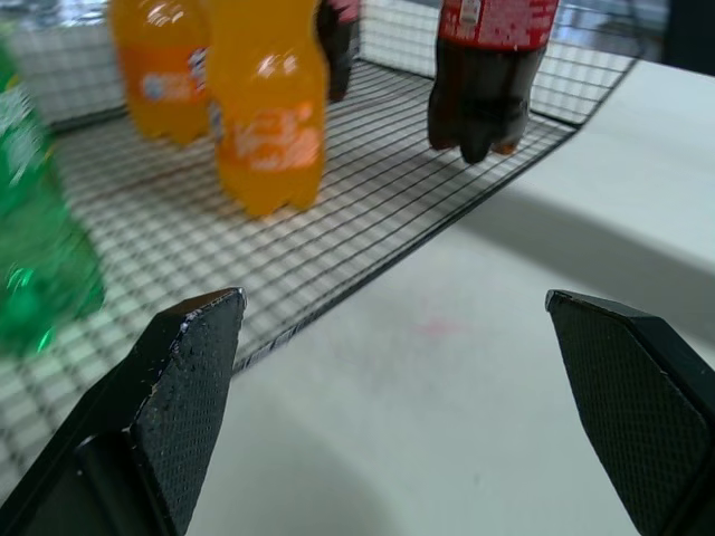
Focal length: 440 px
Estimate how far from the lens point column 258, row 24 is. (Unit: centimeters)
Answer:
19.3
What's the distance to point column 688, row 510 from the camera position (centimeters)?
Answer:
6.1
How far does the camera sit from point column 132, row 331 (centimeters)?
Answer:
18.2
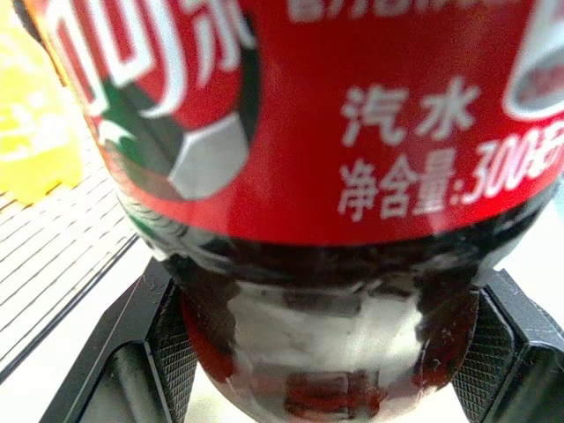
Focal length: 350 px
Estimate how far from the lens point column 497, row 163 is. (Unit: centimeters)
Answer:
4.3
What's the distance to point column 121, row 262 from the camera position (centimeters)?
Answer:
18.4
How far does the camera sit from point column 238, row 397 (centimeters)?
Answer:
6.9
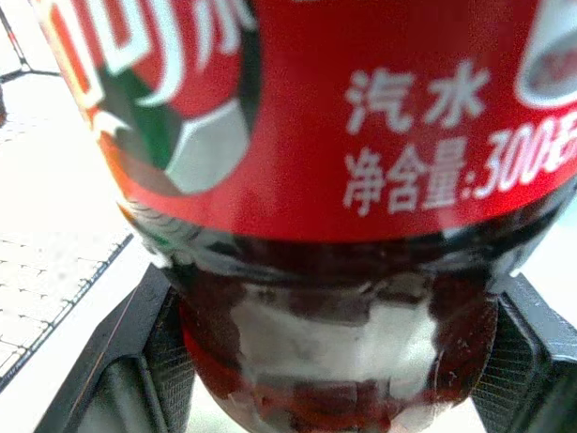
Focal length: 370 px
Estimate how far from the lens point column 155, row 379 is. (Unit: centimeters)
Answer:
6.2
What's the distance to point column 258, row 7 from the camera position (centimeters)?
Answer:
3.5
How far does the camera sit from point column 299, row 412 (centimeters)?
Answer:
6.1
